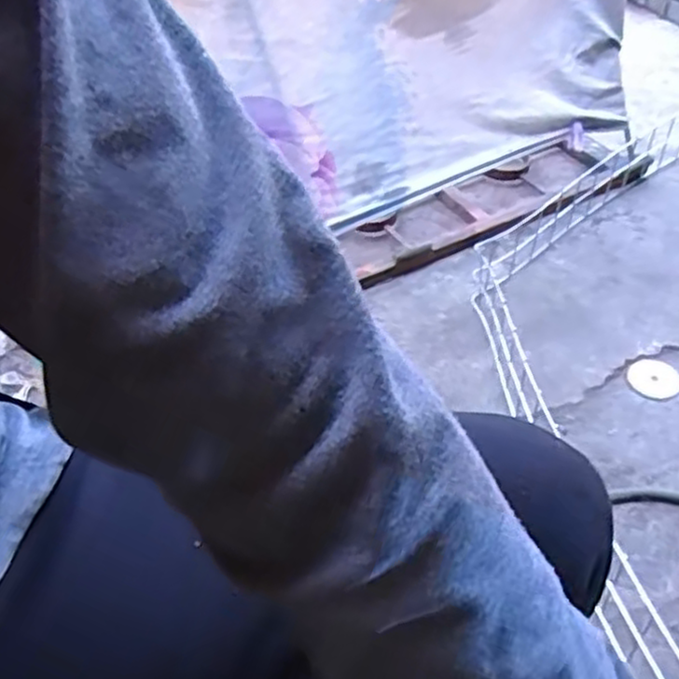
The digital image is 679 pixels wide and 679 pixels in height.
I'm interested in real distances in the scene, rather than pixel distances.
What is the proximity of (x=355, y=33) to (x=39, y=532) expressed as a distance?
971mm

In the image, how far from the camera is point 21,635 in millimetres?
353

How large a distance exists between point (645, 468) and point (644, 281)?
0.37 metres

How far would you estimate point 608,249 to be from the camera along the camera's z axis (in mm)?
1270

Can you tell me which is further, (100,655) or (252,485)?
(100,655)

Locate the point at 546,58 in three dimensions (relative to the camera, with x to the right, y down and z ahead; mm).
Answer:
(375, -511, 1312)

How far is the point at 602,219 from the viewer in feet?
4.31

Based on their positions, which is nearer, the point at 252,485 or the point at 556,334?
the point at 252,485

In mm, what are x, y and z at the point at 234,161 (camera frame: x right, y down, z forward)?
(-28, -47, 191)

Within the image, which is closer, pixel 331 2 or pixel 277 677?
pixel 277 677

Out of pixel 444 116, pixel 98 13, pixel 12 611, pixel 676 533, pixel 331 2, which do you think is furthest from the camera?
pixel 444 116

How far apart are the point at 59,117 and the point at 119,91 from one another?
2.1 cm

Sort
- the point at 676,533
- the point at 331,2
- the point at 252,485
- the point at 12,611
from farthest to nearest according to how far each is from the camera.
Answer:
the point at 331,2
the point at 676,533
the point at 12,611
the point at 252,485

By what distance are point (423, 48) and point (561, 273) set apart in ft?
1.45

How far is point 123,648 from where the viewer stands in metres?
0.36

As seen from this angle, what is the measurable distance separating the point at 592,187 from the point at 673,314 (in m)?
0.33

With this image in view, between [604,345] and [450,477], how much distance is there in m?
0.97

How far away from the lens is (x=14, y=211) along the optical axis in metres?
0.16

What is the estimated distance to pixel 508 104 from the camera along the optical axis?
4.241 feet

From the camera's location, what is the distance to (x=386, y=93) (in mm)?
1178

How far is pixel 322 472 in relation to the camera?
8.14 inches

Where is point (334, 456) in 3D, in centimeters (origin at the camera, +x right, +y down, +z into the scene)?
(-0.2, 3.3, 20.5)

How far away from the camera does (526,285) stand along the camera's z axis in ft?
3.93
